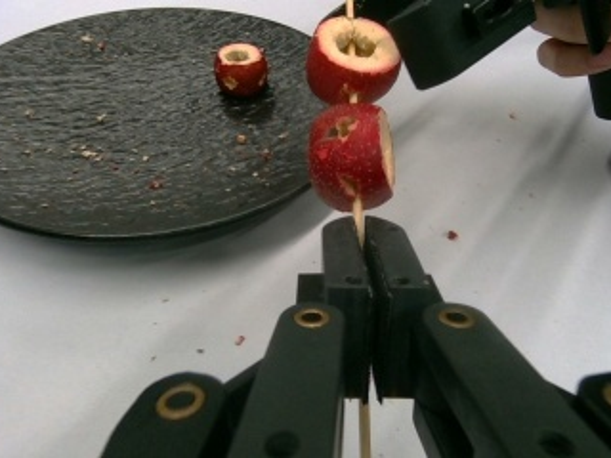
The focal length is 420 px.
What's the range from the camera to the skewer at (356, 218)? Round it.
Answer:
0.10 metres
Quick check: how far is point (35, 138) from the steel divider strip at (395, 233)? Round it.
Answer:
not visible
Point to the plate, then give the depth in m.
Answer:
(56, 182), 0.18 metres
